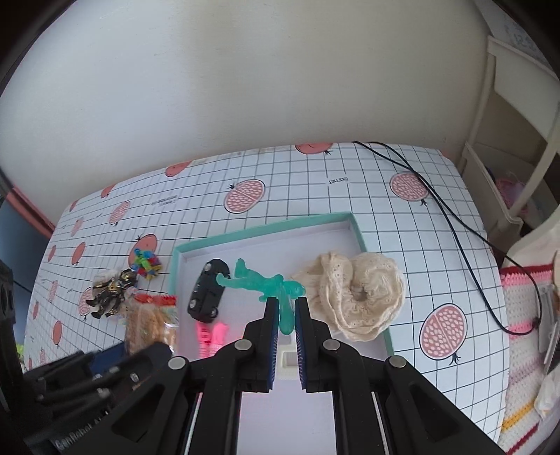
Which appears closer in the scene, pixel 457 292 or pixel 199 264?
pixel 457 292

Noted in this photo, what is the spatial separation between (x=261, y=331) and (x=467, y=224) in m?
0.32

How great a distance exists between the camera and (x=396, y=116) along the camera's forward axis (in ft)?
1.07

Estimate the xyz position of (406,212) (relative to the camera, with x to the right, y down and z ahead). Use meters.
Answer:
(0.168, -0.048, 0.261)

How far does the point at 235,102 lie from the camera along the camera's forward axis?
346 millimetres

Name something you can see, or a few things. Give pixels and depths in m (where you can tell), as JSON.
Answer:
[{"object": "cream lace cloth", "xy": [361, 294]}, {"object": "black toy car", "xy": [208, 296], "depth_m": 0.224}, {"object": "tablecloth", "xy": [385, 167], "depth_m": 0.308}]

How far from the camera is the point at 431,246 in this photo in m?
0.23

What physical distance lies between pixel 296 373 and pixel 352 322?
6.6 centimetres

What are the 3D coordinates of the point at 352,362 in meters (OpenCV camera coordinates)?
(0.025, 0.042, 0.069)

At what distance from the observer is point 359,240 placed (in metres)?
0.23

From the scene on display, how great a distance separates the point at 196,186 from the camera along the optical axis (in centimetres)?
36.2

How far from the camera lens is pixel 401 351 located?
18.2cm

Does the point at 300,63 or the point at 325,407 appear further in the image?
the point at 300,63

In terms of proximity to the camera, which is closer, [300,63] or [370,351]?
[370,351]

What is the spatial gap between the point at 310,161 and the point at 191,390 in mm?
349

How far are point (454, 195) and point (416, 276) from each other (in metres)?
0.17

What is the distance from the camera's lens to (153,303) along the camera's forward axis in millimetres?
133

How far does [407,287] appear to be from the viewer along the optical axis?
21.4cm
